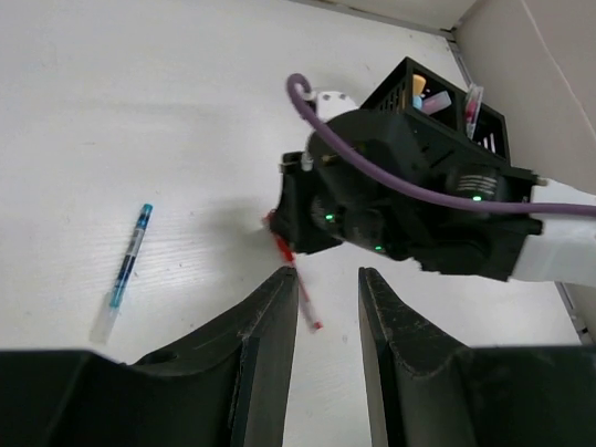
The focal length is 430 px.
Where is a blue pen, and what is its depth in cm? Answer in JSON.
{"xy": [125, 271], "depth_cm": 40.5}
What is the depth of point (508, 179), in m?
0.312
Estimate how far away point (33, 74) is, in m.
0.439
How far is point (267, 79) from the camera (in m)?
0.605
